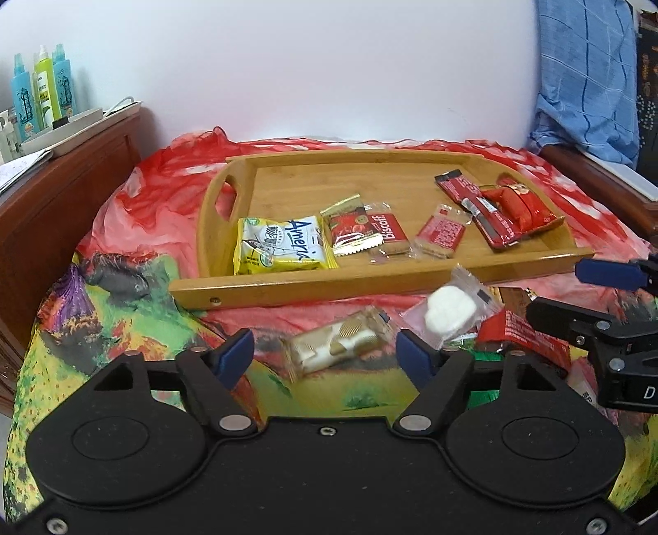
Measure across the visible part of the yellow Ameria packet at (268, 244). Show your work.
Actual size ≈ 6.7 cm
Endpoints: (235, 247), (324, 240)
Size in pixels = √((324 − 235)² + (247 − 240)²) = 89 px
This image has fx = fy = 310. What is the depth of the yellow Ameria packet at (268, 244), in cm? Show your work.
Distance = focal length × actual size / size in pixels = 310 × 6.7 / 89 = 23.3 cm
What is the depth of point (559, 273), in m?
0.229
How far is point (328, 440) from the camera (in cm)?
5.6
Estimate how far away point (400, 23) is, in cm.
48.9
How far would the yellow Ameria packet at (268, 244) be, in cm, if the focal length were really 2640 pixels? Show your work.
Distance = focal length × actual size / size in pixels = 2640 × 6.7 / 89 = 198.7 cm
